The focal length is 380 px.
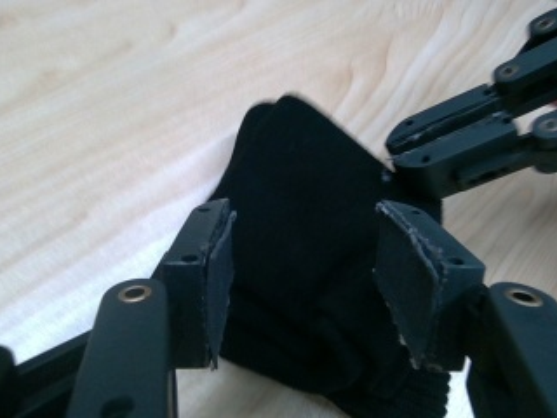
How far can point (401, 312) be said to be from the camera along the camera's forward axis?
8.7 centimetres

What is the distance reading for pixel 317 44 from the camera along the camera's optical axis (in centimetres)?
25.8

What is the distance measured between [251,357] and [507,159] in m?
0.105

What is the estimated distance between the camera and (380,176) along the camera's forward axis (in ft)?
0.443

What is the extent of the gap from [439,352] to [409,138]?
75mm

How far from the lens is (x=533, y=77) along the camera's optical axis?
0.132m

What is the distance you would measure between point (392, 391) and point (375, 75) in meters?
0.200

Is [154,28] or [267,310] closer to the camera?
[267,310]

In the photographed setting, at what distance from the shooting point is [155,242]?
0.497 ft

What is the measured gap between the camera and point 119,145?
178mm

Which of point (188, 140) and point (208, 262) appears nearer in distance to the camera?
point (208, 262)

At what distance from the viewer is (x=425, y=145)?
12.2 centimetres

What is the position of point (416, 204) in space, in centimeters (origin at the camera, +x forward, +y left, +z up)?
(13.0, -4.7, 0.1)

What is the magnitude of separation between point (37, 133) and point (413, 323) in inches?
7.12

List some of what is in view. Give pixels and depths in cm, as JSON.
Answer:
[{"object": "black cloth", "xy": [308, 235], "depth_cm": 13.7}]

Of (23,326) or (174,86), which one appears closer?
(23,326)

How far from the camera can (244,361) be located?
0.399 ft

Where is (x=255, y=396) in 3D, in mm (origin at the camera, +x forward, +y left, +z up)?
(125, 8, -63)
